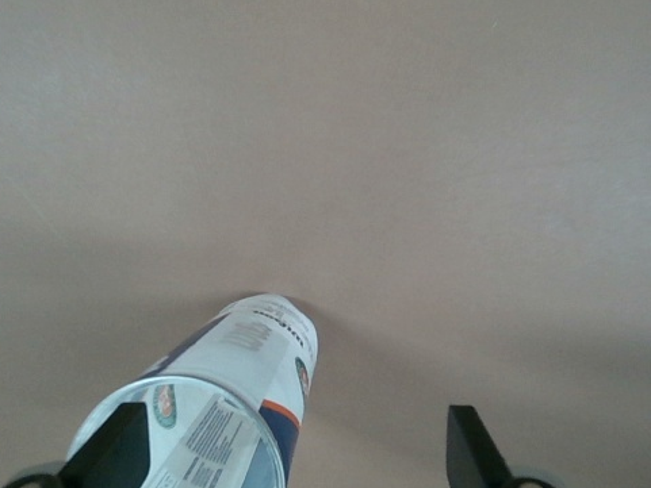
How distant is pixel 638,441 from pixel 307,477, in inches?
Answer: 9.6
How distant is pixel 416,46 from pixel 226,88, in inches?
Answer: 5.4
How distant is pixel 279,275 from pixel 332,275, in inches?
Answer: 1.5
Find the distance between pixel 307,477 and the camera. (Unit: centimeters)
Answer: 39.1
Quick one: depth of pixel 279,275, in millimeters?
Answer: 382
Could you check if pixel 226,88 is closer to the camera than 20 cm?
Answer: no
